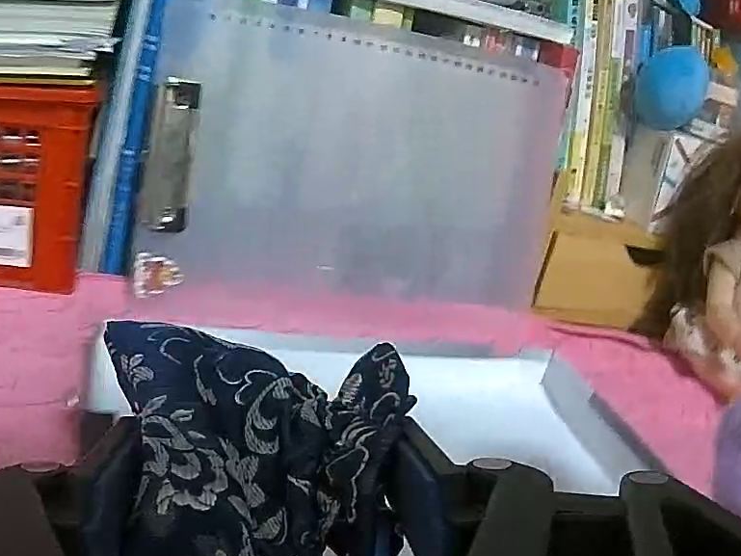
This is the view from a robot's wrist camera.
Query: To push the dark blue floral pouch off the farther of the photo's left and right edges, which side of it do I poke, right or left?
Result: left
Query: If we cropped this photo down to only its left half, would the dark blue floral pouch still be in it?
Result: yes
